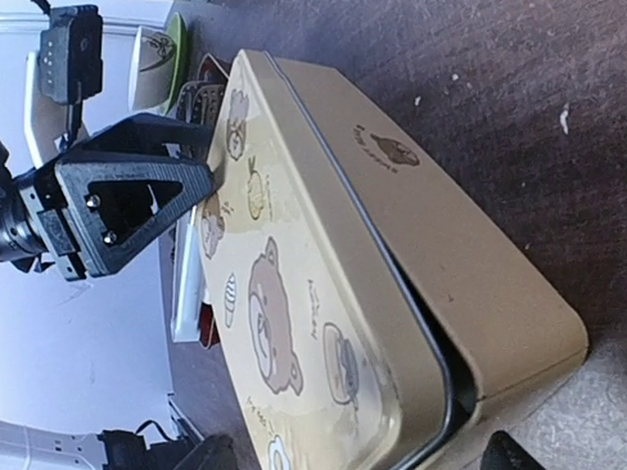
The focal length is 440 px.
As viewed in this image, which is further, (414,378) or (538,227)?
(538,227)

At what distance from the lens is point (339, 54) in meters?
0.212

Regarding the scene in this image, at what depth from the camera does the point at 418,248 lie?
110 millimetres

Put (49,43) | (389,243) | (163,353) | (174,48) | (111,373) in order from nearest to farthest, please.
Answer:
(389,243), (49,43), (174,48), (111,373), (163,353)

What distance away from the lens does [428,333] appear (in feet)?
0.292

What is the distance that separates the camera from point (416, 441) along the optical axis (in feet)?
0.264

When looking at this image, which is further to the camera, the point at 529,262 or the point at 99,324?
the point at 99,324

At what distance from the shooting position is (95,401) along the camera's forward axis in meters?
0.693

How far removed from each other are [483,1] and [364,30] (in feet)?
0.244

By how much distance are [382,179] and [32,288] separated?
75.7 centimetres

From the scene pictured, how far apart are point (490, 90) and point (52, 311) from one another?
78.4 centimetres

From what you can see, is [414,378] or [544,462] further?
[544,462]

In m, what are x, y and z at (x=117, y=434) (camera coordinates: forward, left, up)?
(0.512, 0.270, -0.270)

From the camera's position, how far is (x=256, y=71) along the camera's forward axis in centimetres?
17.4

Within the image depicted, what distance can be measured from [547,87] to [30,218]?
272 millimetres

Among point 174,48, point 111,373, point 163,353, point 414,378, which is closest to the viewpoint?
point 414,378

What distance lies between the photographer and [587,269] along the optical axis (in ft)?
0.342

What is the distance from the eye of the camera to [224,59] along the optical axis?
0.386m

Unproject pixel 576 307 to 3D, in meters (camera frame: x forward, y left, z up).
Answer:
(0.107, -0.074, -0.021)

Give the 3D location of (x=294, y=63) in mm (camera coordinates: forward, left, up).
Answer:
(195, 10, 81)

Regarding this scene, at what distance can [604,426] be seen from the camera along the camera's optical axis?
0.096 metres

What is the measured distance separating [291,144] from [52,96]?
0.160 metres

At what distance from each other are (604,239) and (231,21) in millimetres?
375
